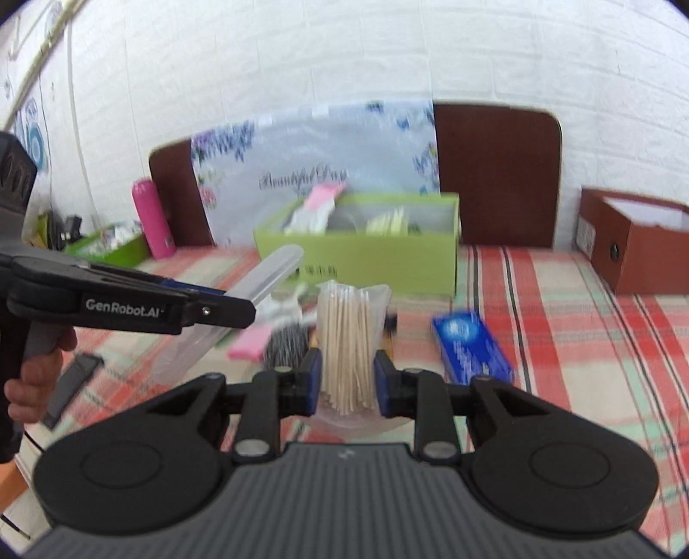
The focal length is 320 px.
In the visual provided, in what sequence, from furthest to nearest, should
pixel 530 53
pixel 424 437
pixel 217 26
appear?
1. pixel 217 26
2. pixel 530 53
3. pixel 424 437

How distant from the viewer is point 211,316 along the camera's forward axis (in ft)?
0.47

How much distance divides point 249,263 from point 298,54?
39.8 cm

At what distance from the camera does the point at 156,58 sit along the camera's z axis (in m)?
0.51

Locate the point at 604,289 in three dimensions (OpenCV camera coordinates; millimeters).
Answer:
(370, 16, 347)

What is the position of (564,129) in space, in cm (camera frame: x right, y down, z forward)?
(36.8, -25.0, 40.1)

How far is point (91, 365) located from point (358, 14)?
688mm

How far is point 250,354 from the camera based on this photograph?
0.35 m

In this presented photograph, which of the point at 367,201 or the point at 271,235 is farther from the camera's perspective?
the point at 367,201

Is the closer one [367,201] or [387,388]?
[387,388]

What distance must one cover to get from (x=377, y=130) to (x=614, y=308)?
45.0 centimetres

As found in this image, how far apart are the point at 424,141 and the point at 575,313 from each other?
34.2 centimetres

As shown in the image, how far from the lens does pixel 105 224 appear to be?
0.82m

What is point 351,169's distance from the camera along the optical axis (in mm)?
524

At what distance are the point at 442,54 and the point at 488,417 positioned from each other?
1.754ft

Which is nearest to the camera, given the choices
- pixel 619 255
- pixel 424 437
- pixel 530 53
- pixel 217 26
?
pixel 424 437

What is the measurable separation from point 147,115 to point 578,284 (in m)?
0.94

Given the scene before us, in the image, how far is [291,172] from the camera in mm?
556

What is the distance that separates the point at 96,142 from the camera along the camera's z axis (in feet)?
2.22

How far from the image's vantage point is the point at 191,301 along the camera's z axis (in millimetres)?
130

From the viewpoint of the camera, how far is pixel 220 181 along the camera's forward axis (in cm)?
60.1

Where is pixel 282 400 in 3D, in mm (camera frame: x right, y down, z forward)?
(-19, 36, 89)

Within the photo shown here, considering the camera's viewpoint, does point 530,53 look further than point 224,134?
No
